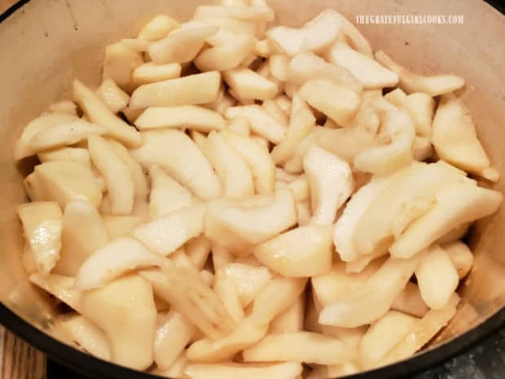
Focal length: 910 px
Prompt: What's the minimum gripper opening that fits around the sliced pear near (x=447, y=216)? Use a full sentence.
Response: To fit around the sliced pear near (x=447, y=216), the fingers should spread 1.8 centimetres.

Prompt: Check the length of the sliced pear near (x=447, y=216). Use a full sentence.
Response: The overall length of the sliced pear near (x=447, y=216) works out to 5.9 centimetres.

